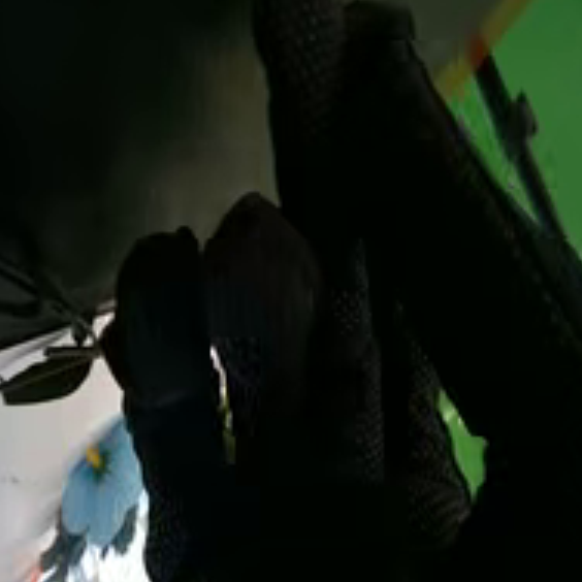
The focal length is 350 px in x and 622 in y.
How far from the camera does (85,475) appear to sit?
8.55 inches

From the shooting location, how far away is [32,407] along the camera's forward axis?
0.140 m

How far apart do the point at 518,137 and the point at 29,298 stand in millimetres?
440

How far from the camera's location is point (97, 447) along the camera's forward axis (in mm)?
213

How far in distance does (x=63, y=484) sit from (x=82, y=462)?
1.3 cm

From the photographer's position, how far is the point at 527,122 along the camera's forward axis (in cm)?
37.2

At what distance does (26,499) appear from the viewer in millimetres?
186

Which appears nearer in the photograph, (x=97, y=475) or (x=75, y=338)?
(x=75, y=338)

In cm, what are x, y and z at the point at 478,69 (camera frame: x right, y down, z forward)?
(21.7, -14.4, 38.8)

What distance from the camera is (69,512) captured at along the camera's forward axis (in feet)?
0.700

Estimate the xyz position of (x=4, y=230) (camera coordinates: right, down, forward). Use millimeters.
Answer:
(-68, -8, 87)

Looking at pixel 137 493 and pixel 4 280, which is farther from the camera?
pixel 137 493

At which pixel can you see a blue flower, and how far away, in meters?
(103, 484), 0.216 meters

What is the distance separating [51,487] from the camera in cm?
19.9

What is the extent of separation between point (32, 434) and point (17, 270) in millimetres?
75

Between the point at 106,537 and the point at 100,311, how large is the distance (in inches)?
4.63

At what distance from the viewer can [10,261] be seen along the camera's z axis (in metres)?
0.093

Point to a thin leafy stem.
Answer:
(51, 379)
